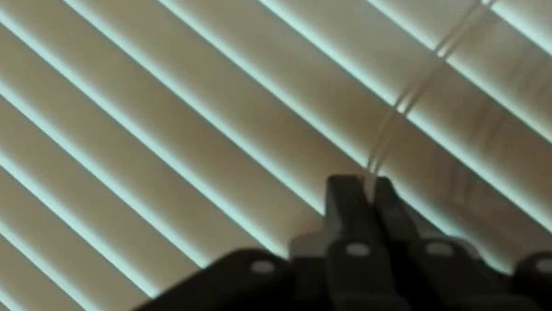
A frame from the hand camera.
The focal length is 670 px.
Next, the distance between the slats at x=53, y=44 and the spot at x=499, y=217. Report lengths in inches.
Approximately 5.9 in.
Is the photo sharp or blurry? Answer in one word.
Blurry
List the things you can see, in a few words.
Window blinds, thin cords, dark gripper
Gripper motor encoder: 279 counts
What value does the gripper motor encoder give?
The gripper motor encoder reads 279 counts.
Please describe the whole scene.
The camera looks at a set of closed window blinds that run diagonally across the view, with pale light showing between them. Thin cords hang in front of the blinds on the right. The dark, out-of-focus parts of a gripper fill the bottom right of the photo.
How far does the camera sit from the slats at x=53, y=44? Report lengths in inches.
Approximately 8.5 in.
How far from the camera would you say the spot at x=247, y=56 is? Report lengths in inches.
Approximately 8.2 in.
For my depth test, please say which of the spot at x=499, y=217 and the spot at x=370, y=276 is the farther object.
The spot at x=499, y=217.
